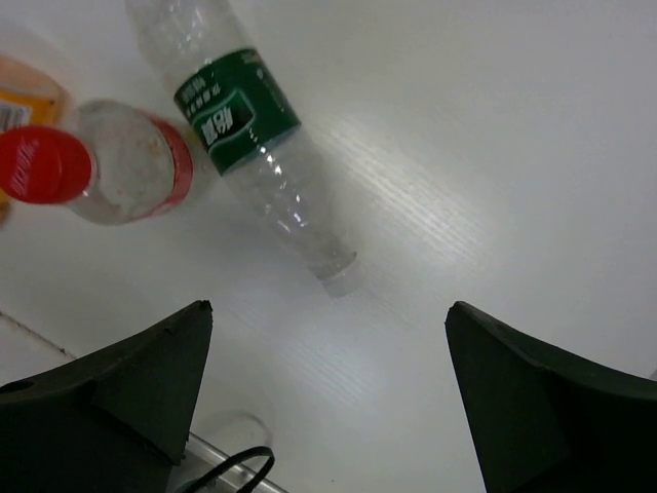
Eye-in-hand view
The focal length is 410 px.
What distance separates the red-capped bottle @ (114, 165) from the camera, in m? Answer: 0.176 metres.
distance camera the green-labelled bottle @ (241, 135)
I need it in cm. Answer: 23.8 centimetres.
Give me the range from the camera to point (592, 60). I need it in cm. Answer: 29.1 centimetres.
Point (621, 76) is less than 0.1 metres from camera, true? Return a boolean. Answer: False
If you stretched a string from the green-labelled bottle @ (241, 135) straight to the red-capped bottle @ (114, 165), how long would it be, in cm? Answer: 8.1 centimetres.
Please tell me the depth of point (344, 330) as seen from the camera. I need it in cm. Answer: 33.1 centimetres.
